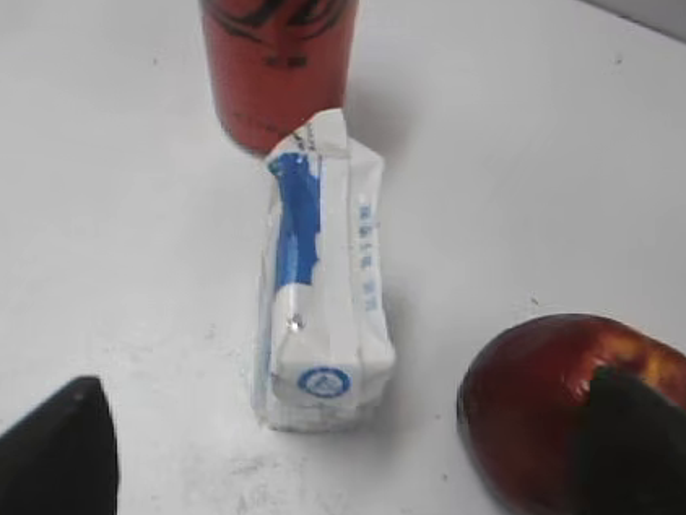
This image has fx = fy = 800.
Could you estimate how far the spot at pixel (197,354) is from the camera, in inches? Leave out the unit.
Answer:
10.3
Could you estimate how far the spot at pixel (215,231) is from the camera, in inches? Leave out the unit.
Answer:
10.9
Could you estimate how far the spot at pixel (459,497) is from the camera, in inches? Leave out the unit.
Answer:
9.8
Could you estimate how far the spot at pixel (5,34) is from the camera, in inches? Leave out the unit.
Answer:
11.8
